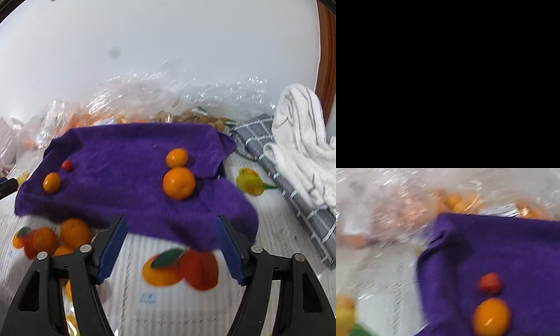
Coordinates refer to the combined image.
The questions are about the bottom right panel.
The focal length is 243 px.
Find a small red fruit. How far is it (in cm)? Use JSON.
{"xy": [489, 282], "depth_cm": 24.2}
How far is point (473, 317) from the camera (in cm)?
23.0
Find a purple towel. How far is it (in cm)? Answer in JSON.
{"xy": [548, 284], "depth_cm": 27.3}
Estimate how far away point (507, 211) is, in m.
0.34
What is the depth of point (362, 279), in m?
0.26
